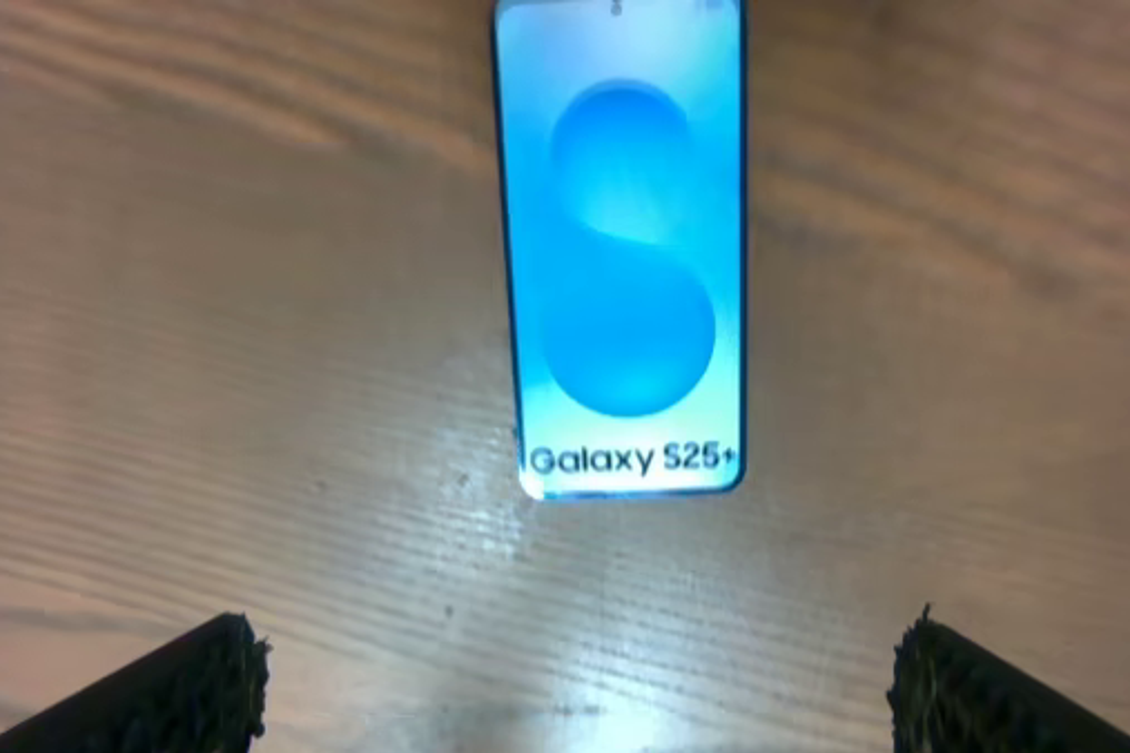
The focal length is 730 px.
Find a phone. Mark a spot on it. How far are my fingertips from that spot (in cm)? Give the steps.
Where the fingertips would meet: pixel (577, 658), depth ≈ 9.5 cm
Phone: pixel (620, 70), depth ≈ 21.4 cm
Ahead = object depth - fingertip depth = 21.4 - 9.5 = 11.9 cm
Right of the fingertips ≈ 1.1 cm
Down from the fingertips ≈ -13.2 cm
Total distance = √(ahead² + right² + down²) = √(11.9² + 1.1² + (-13.2)²) = 17.8 cm
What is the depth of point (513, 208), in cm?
22.3
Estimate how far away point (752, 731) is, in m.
0.276
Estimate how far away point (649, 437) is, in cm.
24.0
